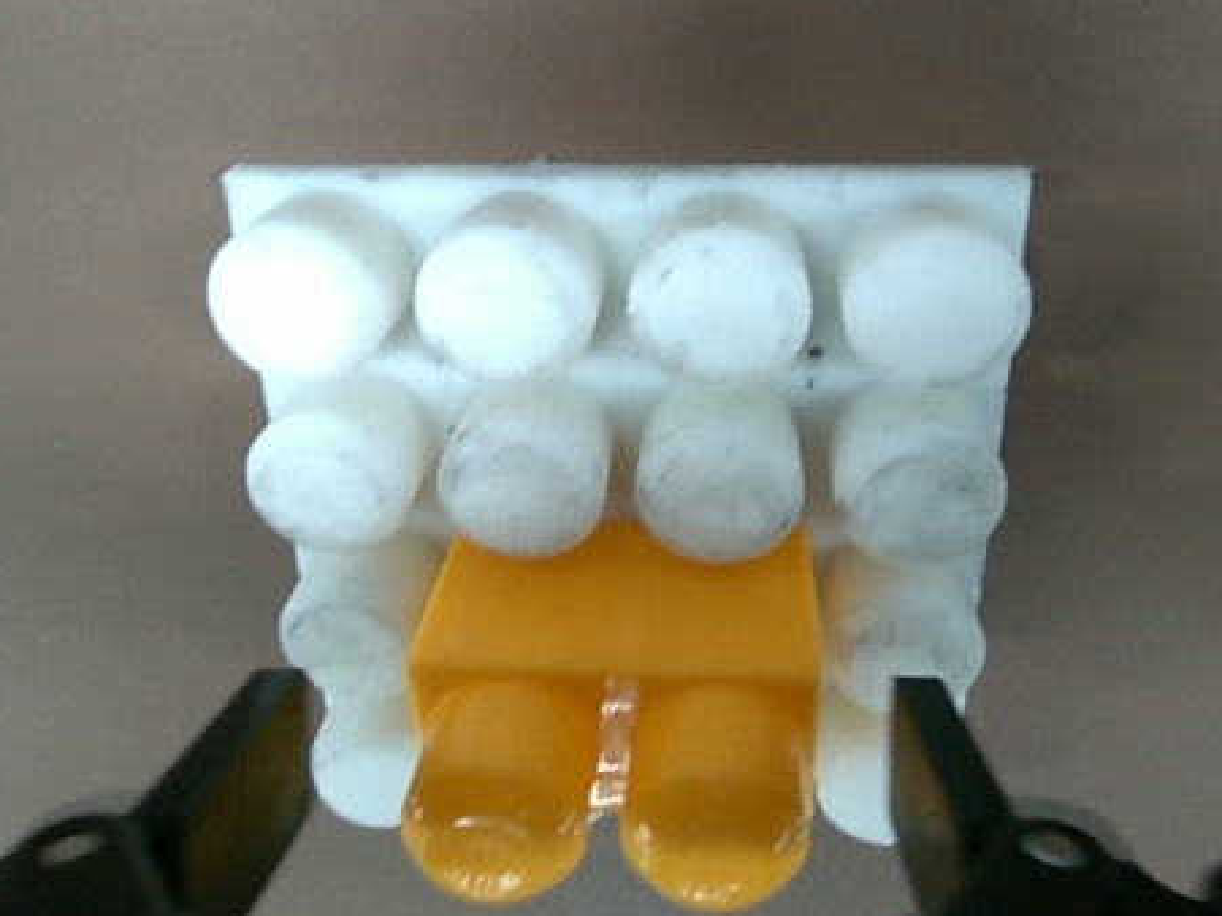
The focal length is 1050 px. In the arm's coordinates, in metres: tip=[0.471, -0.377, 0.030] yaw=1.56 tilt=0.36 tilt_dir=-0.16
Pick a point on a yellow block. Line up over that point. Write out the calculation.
Yellow block: at (616, 654)
Where the gripper would land: (603, 704)
Offset right in the picture ≈ 0.003 m
Offset up in the picture ≈ 0.014 m
Picture right, in the arm's axes = (cos(yaw), sin(yaw)) = (cos(1.56), sin(1.56)) = (0.011, 1.000)
Picture up, in the arm's axes = (-sin(yaw), cos(yaw)) = (-1.000, 0.011)
Move = offset right × picture right + offset up × picture up = 0.003 × (0.011, 1.000) + 0.014 × (-1.000, 0.011) = (-0.014, 0.003) m
Goal = tip + move = (0.471, -0.377) + (-0.014, 0.003) = (0.457, -0.374) m
Distance to move = √((-0.014)² + 0.003²) = 0.014 m
Lined up to begin with (within 0.02 m)? 0.014 < 0.02, so yes
